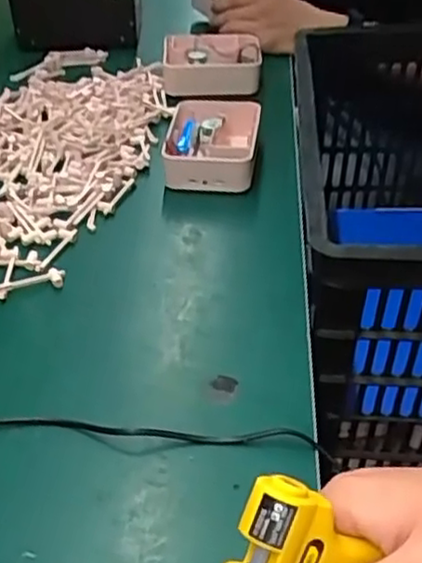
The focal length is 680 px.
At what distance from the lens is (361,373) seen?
2.166ft

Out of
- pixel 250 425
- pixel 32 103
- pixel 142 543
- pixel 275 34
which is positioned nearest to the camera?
pixel 142 543

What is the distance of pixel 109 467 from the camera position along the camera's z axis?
1.601 ft

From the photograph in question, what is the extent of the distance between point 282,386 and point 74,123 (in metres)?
0.49

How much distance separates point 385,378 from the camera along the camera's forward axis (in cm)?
66.2

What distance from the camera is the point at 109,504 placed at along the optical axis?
462 millimetres

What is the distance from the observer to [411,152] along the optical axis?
45.05 inches

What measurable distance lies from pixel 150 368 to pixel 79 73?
1.837 feet

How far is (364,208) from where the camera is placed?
105.8cm

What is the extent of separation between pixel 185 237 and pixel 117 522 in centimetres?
34.1

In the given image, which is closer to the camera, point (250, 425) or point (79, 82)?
point (250, 425)

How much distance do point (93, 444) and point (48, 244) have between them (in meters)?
0.26

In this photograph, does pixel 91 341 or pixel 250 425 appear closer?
pixel 250 425

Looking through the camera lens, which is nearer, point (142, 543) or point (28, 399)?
point (142, 543)

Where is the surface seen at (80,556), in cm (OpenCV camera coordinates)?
(-8.8, 18.5, 43.4)

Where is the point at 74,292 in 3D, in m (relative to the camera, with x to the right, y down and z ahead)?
(-0.130, 0.011, 0.647)

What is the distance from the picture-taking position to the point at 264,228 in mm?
755

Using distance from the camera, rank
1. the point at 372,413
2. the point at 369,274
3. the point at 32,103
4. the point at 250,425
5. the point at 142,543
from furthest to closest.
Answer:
the point at 32,103, the point at 372,413, the point at 369,274, the point at 250,425, the point at 142,543

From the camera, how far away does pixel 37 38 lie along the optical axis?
1.09 meters

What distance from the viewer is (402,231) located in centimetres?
105.4

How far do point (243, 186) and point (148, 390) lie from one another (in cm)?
30.3

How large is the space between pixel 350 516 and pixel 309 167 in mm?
399

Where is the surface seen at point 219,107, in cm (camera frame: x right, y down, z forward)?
(0.8, -19.4, 81.5)
